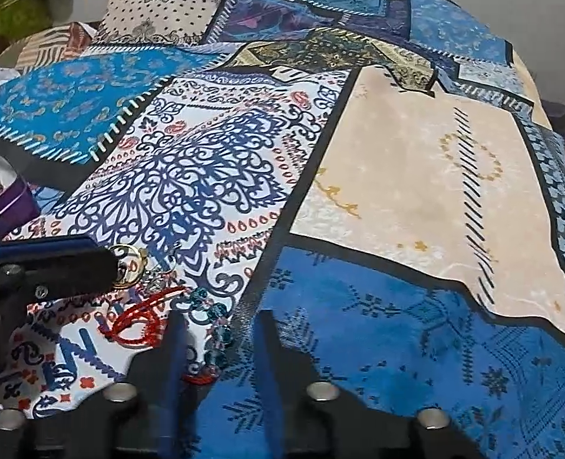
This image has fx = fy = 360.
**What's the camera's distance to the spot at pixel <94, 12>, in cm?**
That's 132.0 cm.

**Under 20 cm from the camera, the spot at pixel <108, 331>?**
Yes

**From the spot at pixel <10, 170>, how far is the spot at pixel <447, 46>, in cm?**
Just about 64.0 cm.

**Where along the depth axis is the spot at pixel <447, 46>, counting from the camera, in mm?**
525 mm.

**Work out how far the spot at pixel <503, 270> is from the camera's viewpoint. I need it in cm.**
Approximately 16.8 cm.

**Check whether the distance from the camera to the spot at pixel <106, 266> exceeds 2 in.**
Yes

